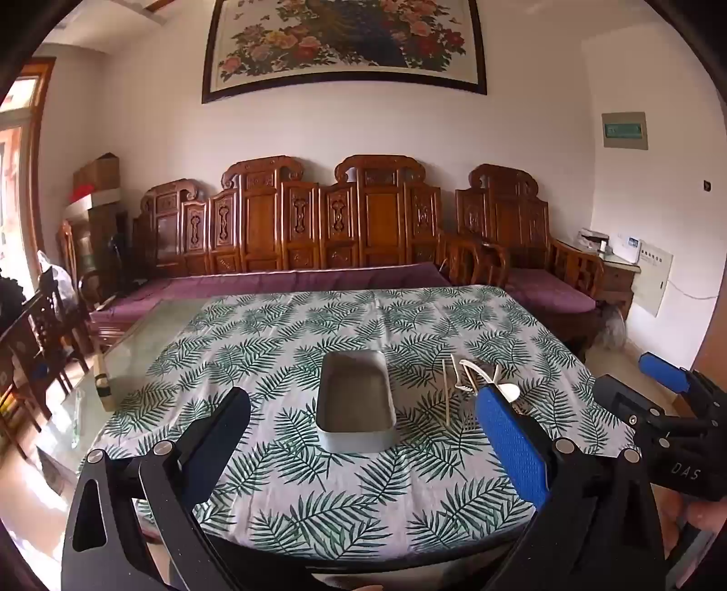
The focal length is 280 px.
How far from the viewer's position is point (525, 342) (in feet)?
2.16

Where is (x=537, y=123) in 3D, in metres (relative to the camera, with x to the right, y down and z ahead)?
(1.209, -1.290, 1.334)

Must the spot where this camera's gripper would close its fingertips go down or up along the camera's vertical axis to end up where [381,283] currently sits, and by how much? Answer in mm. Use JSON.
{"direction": "up", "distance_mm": 159}

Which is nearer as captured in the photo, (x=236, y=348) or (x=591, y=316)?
(x=236, y=348)

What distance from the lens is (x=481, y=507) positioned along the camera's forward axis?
0.955ft

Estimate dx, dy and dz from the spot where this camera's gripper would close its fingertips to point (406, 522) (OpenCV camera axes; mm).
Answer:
(57, 242, 153)

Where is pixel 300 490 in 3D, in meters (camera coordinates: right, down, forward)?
(-0.089, 0.257, 0.330)

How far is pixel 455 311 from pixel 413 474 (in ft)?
1.86

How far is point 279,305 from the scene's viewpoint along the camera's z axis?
0.87 m

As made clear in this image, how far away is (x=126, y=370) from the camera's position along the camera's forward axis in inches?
20.88

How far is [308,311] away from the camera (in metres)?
0.83

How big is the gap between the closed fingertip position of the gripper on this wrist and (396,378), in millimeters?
448

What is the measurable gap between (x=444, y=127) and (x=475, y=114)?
0.25m

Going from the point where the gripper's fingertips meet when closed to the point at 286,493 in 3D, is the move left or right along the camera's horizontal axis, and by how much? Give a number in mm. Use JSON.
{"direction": "left", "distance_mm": 109}

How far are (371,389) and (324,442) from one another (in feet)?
0.55

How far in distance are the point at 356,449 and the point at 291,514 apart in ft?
0.47

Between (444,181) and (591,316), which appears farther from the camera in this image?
(444,181)

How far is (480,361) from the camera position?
602 mm

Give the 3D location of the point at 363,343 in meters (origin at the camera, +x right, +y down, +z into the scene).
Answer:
(0.000, 0.081, 0.679)

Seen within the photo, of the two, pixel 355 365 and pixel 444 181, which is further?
pixel 444 181

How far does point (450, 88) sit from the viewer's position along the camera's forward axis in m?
1.27

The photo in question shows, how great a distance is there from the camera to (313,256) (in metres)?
1.57

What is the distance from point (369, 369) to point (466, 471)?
288 millimetres

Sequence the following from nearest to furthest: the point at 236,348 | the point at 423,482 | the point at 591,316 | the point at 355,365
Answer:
the point at 423,482 < the point at 355,365 < the point at 236,348 < the point at 591,316

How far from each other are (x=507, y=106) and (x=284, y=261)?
5.875 ft

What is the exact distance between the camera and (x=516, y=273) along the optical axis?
1436 mm

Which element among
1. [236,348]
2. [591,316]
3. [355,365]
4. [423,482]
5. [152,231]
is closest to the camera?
[423,482]
